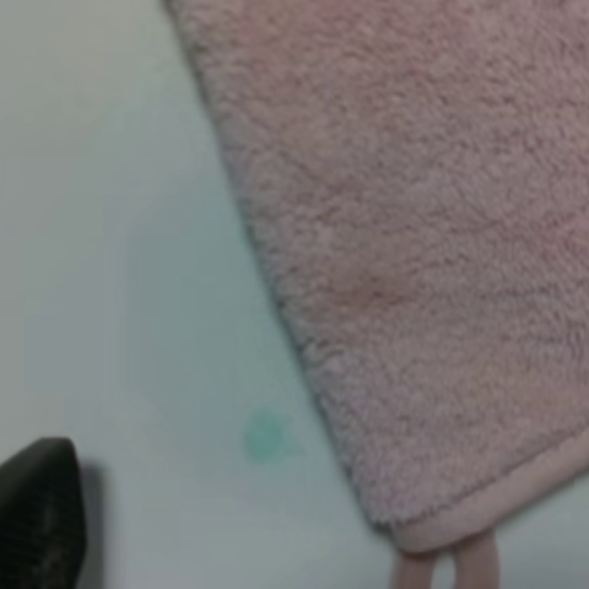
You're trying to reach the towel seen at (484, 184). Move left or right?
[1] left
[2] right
[2]
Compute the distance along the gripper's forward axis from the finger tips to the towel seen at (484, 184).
0.4 inches.
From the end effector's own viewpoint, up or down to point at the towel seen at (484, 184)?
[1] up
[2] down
[1]
